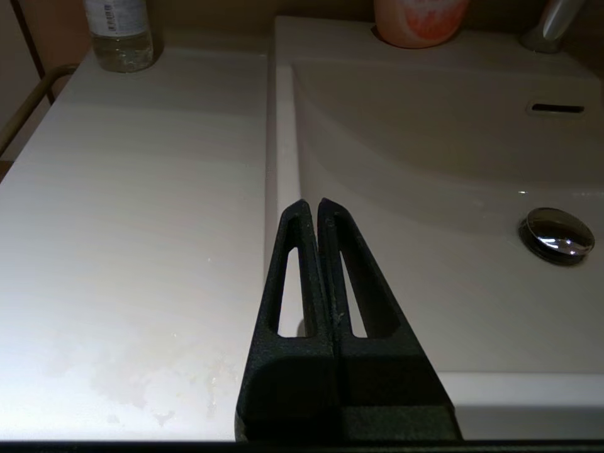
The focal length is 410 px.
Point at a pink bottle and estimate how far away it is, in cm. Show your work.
Pixel: (418, 22)
Opposite edges: (376, 24), (460, 24)
Size in the image = 460 - 376 = 84 px
True size ≈ 9.1 cm
Depth = focal length · true size / size in the image = 410 · 9.1 / 84 = 44.4 cm
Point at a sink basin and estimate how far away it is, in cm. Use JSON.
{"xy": [454, 136], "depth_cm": 45.4}
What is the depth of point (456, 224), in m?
0.438
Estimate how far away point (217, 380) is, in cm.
24.0
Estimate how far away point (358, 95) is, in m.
0.429
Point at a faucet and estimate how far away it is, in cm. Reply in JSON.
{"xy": [541, 39], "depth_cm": 45.4}
